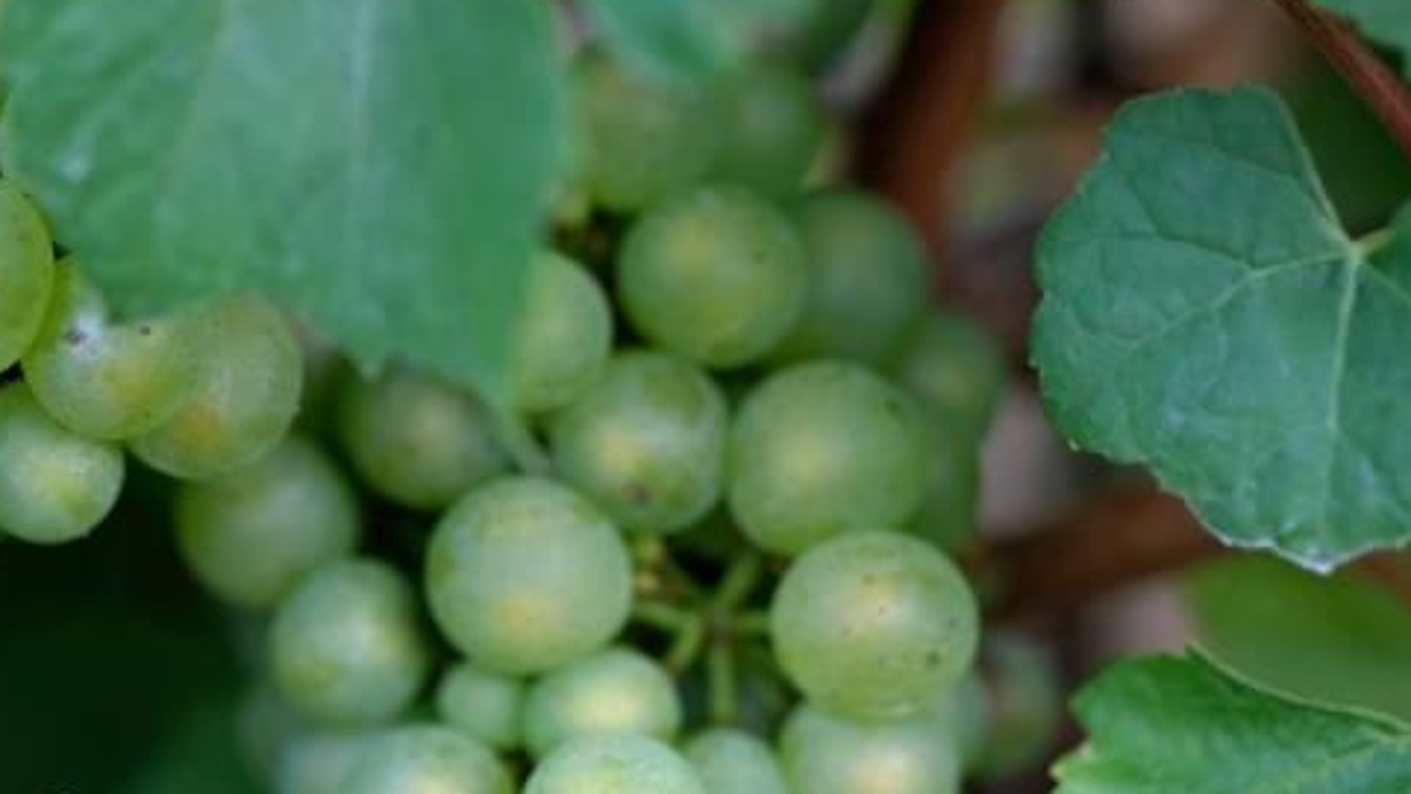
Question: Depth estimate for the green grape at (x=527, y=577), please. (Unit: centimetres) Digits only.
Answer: 29.4

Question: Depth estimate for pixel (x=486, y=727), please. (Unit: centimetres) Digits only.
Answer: 29.9

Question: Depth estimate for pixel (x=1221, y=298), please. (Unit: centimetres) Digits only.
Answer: 27.3

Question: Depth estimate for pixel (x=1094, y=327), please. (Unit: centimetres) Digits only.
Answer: 27.5

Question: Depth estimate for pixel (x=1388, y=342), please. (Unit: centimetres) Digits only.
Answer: 26.7

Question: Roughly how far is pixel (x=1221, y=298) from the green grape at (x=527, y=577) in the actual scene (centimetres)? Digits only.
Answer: 5.1

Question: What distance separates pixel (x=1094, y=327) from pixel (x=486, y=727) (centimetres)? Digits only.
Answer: 5.3

